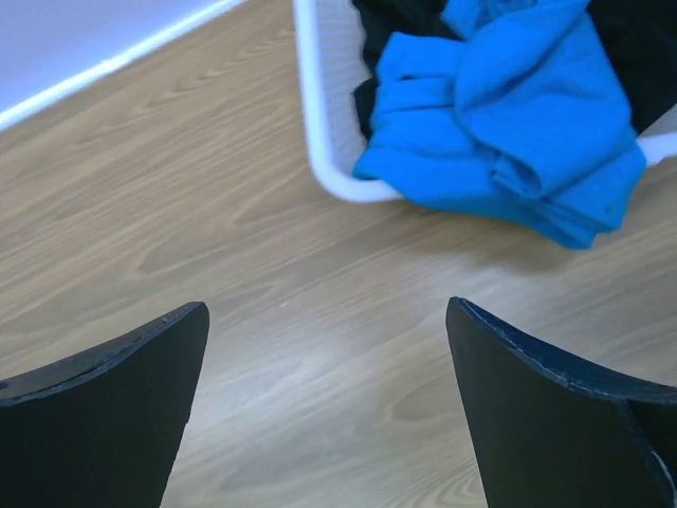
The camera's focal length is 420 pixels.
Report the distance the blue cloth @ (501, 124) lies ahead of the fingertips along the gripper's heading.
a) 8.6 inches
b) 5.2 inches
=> b
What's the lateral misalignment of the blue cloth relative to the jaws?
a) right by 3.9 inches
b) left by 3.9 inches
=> a
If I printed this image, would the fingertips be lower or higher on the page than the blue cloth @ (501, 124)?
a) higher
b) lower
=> b
